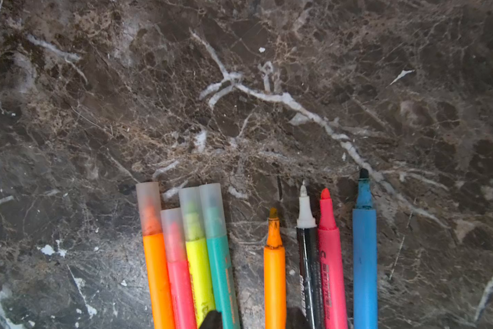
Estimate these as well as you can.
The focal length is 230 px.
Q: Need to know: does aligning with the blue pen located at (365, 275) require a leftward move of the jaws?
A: No.
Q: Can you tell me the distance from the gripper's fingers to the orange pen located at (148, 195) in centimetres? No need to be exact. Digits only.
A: 11
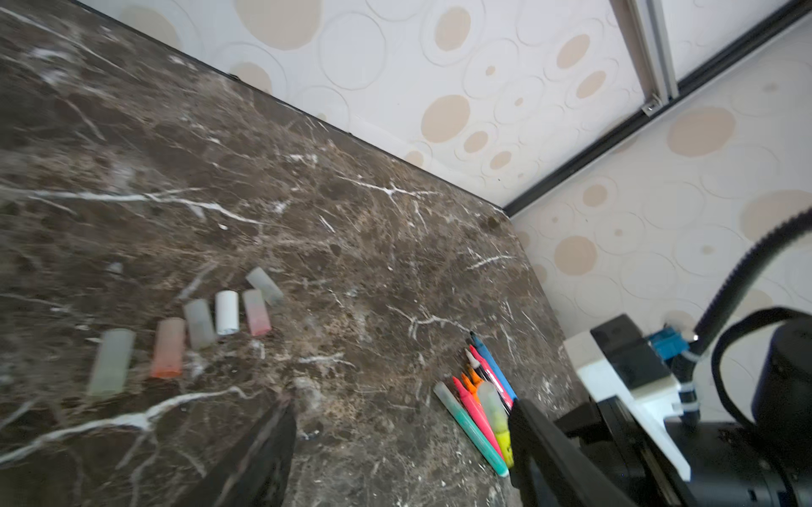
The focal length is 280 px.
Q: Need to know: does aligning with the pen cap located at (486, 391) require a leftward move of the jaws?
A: No.
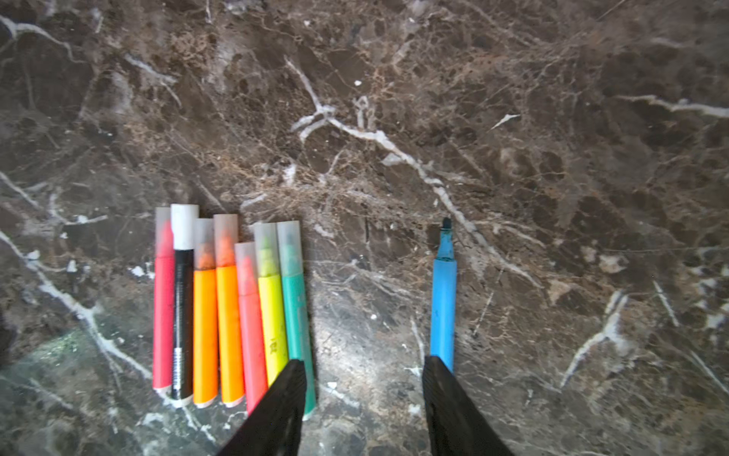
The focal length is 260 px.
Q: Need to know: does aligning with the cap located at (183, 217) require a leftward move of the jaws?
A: Yes.
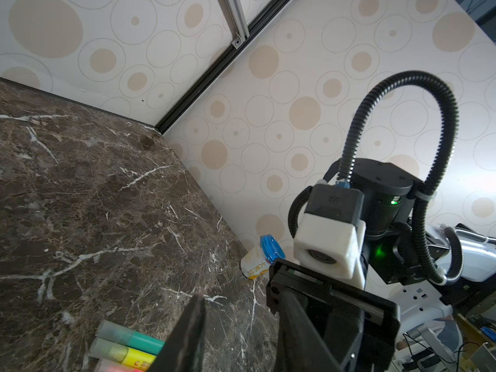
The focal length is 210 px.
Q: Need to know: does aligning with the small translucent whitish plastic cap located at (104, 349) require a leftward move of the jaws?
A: Yes.
